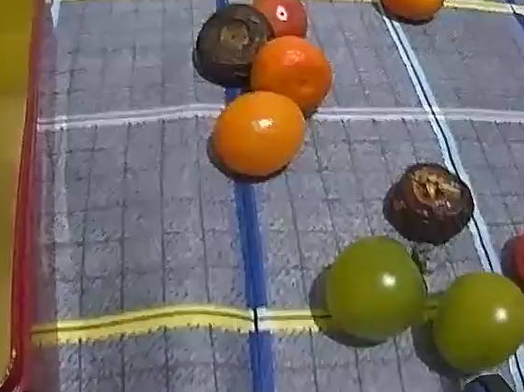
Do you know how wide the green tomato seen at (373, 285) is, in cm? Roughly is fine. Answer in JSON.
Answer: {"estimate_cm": 3}
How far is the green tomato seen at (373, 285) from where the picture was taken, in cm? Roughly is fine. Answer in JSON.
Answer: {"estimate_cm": 19}
